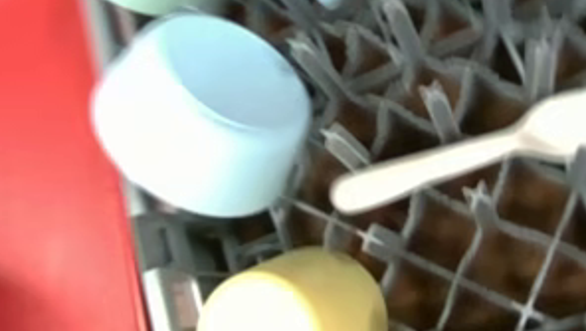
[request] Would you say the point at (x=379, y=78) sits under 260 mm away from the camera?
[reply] No.
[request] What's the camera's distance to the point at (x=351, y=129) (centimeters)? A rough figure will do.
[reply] Its depth is about 41 cm.
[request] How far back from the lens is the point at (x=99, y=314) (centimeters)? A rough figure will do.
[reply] The depth is 44 cm.
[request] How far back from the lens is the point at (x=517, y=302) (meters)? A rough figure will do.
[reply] It's roughly 0.36 m from the lens.
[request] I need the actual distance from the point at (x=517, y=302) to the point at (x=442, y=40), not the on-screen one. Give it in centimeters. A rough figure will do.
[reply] Around 16 cm, point to point.
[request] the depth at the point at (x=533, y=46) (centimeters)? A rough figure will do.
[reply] 35 cm from the camera.
